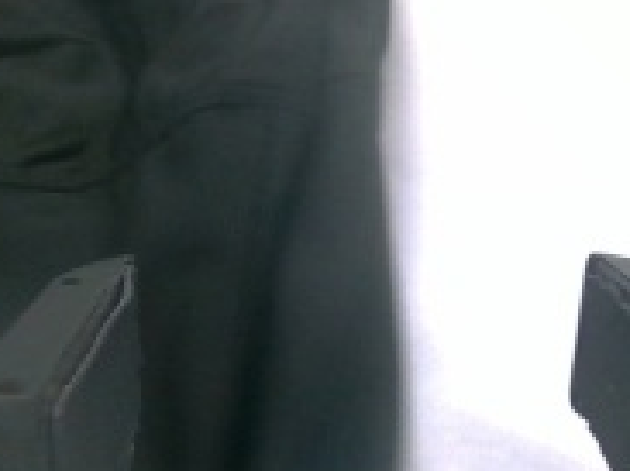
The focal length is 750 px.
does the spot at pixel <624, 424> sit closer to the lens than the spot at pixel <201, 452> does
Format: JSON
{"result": true}
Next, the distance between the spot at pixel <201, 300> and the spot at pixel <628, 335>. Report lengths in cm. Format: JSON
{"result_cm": 9.4}
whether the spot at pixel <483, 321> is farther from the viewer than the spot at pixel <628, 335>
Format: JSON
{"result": true}
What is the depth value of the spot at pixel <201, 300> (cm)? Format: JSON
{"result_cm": 15.9}
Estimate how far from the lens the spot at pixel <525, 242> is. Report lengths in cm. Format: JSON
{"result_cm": 16.9}
